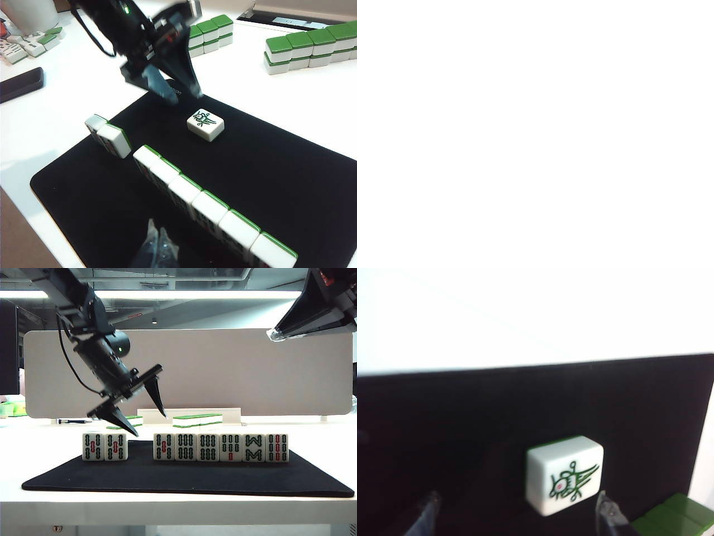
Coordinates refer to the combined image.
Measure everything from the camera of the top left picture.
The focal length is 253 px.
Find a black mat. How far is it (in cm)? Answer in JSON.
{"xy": [312, 184], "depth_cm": 28.7}
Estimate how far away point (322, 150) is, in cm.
31.5
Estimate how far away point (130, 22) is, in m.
0.307
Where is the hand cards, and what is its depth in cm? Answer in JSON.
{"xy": [193, 204], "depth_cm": 24.8}
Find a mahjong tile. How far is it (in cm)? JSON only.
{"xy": [205, 124], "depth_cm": 34.8}
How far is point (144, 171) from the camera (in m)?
0.314
